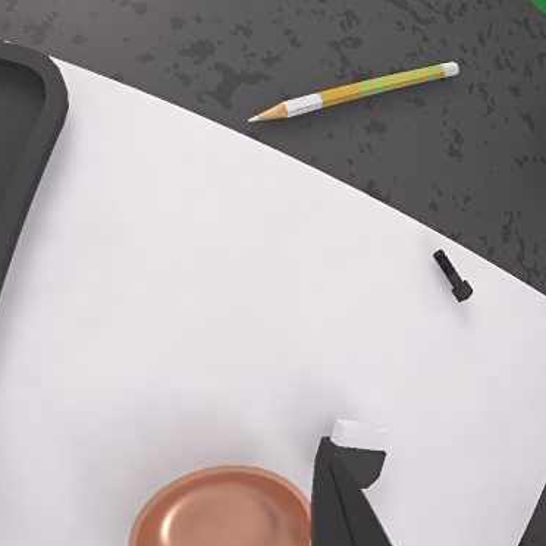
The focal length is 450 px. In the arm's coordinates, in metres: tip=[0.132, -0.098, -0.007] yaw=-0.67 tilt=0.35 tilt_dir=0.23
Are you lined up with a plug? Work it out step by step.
Plug: pixel (357, 449)
Going straight down, the gripper lands at: (268, 414)
Offset right in the image: about 0.035 m
Offset up in the image: about -0.015 m
Image right, in the arm's axes = (cos(yaw), sin(yaw)) = (cos(-0.67), sin(-0.67)) = (0.784, -0.621)
Image up, in the arm's axes = (-sin(yaw), cos(yaw)) = (0.621, 0.784)
Move = offset right * image right + offset up * image up = 0.035 * (0.784, -0.621) + (-0.015) * (0.621, 0.784) = (0.018, -0.033) m
Goal = tip + move = (0.132, -0.098) + (0.018, -0.033) = (0.150, -0.131) m
Distance to move = sqrt(0.018^2 + (-0.033)^2) = 0.038 m
Lined up (within 0.02 m)? 0.038 >= 0.02, so no
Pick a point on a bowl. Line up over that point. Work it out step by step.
Bowl: pixel (222, 539)
Going straight down, the gripper lands at: (268, 414)
Offset right in the image: about -0.021 m
Offset up in the image: about -0.057 m
Image right, in the arm's axes = (cos(yaw), sin(yaw)) = (cos(-0.67), sin(-0.67)) = (0.784, -0.621)
Image up, in the arm's axes = (-sin(yaw), cos(yaw)) = (0.621, 0.784)
Move = offset right * image right + offset up * image up = -0.021 * (0.784, -0.621) + (-0.057) * (0.621, 0.784) = (-0.052, -0.032) m
Goal = tip + move = (0.132, -0.098) + (-0.052, -0.032) = (0.080, -0.130) m
Distance to move = sqrt((-0.052)^2 + (-0.032)^2) = 0.061 m
Lined up to begin with (within 0.02 m)? 0.061 >= 0.02, so no
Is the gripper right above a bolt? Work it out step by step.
Bolt: pixel (452, 276)
Going straight down, the gripper lands at: (268, 414)
Offset right in the image: about 0.091 m
Offset up in the image: about 0.058 m
Image right, in the arm's axes = (cos(yaw), sin(yaw)) = (cos(-0.67), sin(-0.67)) = (0.784, -0.621)
Image up, in the arm's axes = (-sin(yaw), cos(yaw)) = (0.621, 0.784)
Move = offset right * image right + offset up * image up = 0.091 * (0.784, -0.621) + 0.058 * (0.621, 0.784) = (0.107, -0.011) m
Goal = tip + move = (0.132, -0.098) + (0.107, -0.011) = (0.239, -0.109) m
Distance to move = sqrt(0.107^2 + (-0.011)^2) = 0.108 m
Lined up (within 0.02 m)? 0.108 >= 0.02, so no
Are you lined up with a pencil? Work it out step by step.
Pencil: pixel (357, 91)
Going straight down, the gripper lands at: (268, 414)
Offset right in the image: about 0.043 m
Offset up in the image: about 0.145 m
Image right, in the arm's axes = (cos(yaw), sin(yaw)) = (cos(-0.67), sin(-0.67)) = (0.784, -0.621)
Image up, in the arm's axes = (-sin(yaw), cos(yaw)) = (0.621, 0.784)
Move = offset right * image right + offset up * image up = 0.043 * (0.784, -0.621) + 0.145 * (0.621, 0.784) = (0.124, 0.087) m
Goal = tip + move = (0.132, -0.098) + (0.124, 0.087) = (0.256, -0.011) m
Distance to move = sqrt(0.124^2 + 0.087^2) = 0.151 m
Lined up (within 0.02 m)? 0.151 >= 0.02, so no
